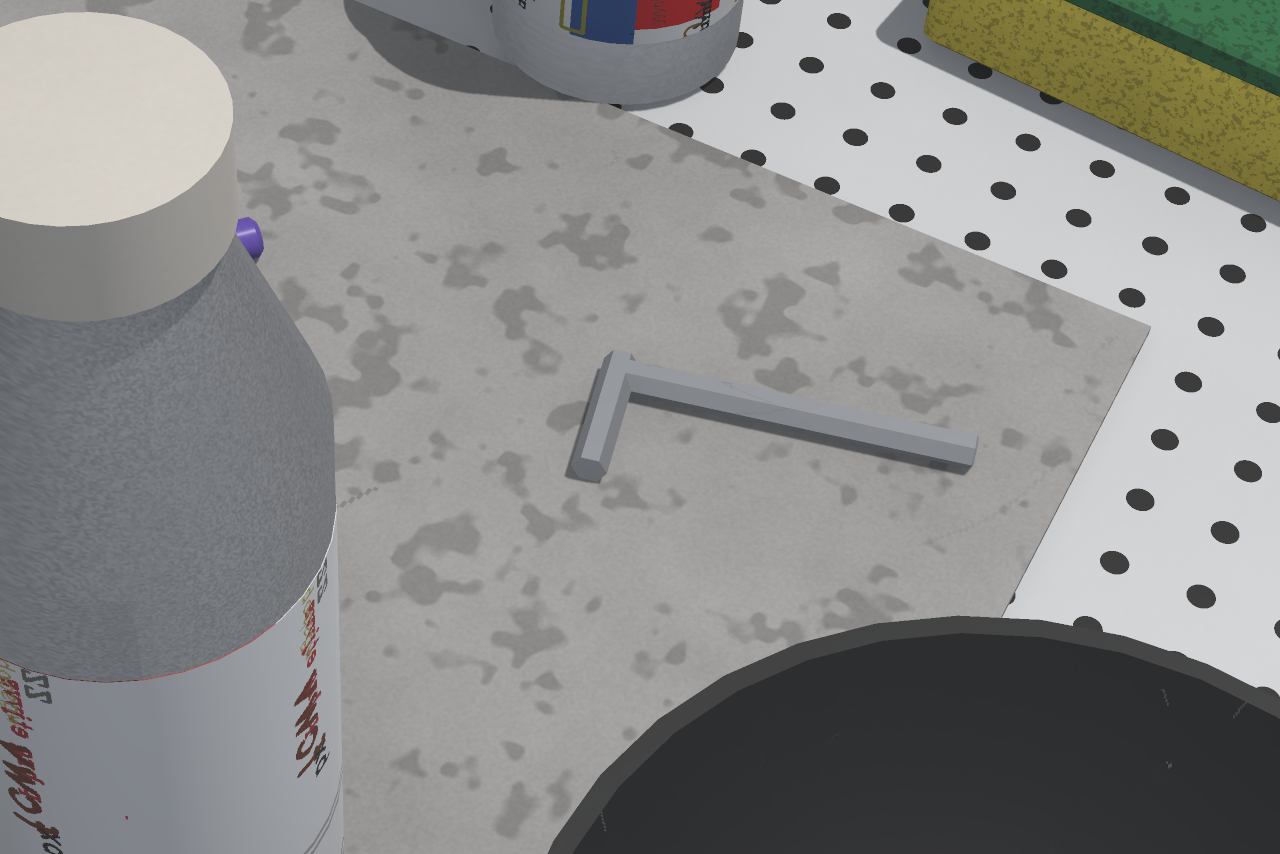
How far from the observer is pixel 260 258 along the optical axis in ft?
1.42

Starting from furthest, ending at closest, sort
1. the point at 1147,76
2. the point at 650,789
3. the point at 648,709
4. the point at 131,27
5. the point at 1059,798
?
the point at 1147,76 → the point at 648,709 → the point at 1059,798 → the point at 650,789 → the point at 131,27

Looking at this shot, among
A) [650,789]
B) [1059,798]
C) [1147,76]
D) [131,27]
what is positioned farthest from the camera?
[1147,76]

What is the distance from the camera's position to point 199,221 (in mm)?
236

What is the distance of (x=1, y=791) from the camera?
0.29 metres

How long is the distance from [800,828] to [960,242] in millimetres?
144

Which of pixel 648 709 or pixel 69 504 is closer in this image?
pixel 69 504

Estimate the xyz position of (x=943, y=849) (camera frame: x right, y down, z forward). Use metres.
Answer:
(0.043, 0.061, 0.353)

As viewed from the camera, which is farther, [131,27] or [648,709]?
[648,709]

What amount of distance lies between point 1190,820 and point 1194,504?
82mm

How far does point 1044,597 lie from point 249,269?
185 millimetres

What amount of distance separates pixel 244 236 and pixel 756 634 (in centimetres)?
11.5

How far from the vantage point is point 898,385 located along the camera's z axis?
427 mm

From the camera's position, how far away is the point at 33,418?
0.25 m

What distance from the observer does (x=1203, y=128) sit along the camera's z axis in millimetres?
463

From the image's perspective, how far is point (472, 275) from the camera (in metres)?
0.43

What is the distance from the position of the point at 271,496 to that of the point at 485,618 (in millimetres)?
129

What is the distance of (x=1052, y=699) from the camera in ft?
1.15

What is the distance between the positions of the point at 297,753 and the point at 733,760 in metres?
0.07

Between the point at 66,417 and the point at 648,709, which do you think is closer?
the point at 66,417

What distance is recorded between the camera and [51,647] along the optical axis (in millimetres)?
264

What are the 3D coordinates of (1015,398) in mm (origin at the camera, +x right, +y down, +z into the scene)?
(65, -5, 427)

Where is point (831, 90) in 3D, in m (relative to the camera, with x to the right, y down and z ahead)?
(0.037, -0.065, 0.477)
